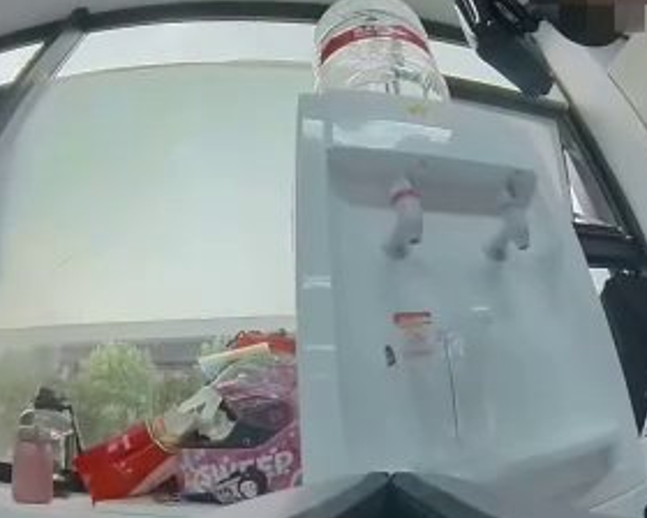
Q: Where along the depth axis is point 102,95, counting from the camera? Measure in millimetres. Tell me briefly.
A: I'd say 1360 millimeters.
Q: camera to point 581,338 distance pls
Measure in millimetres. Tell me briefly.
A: Its depth is about 264 millimeters.
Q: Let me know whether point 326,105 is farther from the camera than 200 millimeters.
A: Yes
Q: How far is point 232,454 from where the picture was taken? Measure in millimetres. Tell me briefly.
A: Somewhere near 474 millimeters.
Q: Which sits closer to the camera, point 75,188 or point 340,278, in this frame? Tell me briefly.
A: Point 340,278 is in front.
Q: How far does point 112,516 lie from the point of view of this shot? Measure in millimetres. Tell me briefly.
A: Roughly 434 millimeters from the viewpoint.
